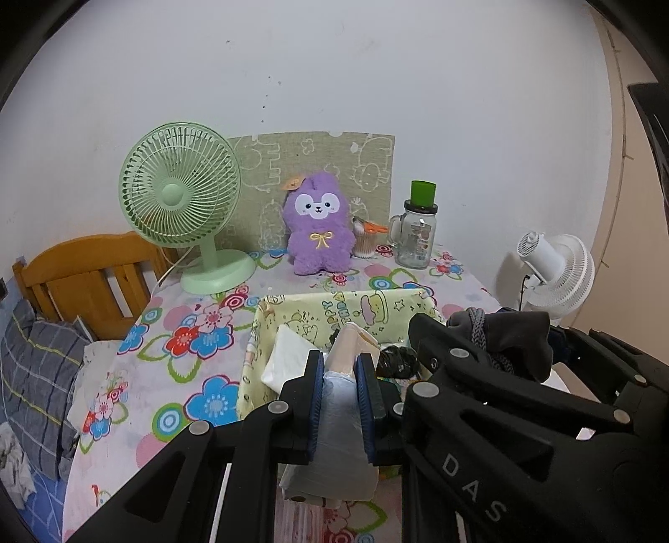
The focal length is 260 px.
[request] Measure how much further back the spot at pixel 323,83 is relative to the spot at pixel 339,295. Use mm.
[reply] about 137 mm
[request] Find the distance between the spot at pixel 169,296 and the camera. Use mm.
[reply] about 449 mm
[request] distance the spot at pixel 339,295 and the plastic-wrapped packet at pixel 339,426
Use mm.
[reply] about 202 mm
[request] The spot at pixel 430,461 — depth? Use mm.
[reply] about 51 mm
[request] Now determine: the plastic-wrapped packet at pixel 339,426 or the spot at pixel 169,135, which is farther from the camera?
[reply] the spot at pixel 169,135
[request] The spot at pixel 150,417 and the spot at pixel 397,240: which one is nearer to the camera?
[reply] the spot at pixel 150,417
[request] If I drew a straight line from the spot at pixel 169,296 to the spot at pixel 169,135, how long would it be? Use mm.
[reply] about 317 mm
